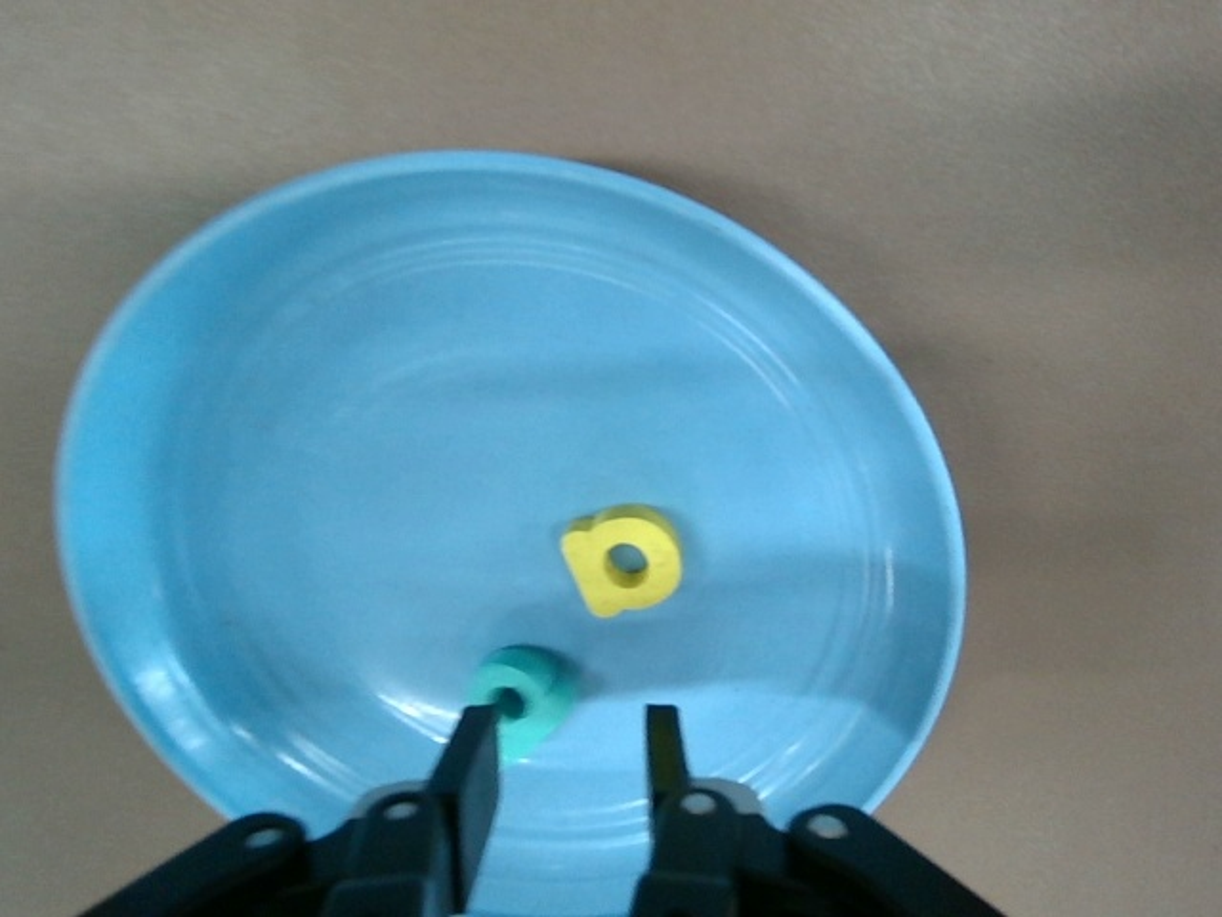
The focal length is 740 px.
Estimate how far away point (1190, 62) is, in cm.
13.2
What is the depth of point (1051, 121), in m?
0.137
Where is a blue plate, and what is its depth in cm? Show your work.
Position in the image: (382, 423)
Opposite edges: (86, 364), (943, 695)
Apparent size = √((943 − 86)² + (695 − 364)²) = 919 px
Real size ≈ 19.0 cm
Depth = focal length × real size / apparent size = 740 × 19.0 / 919 = 15.3 cm
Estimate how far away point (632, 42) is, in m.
0.138
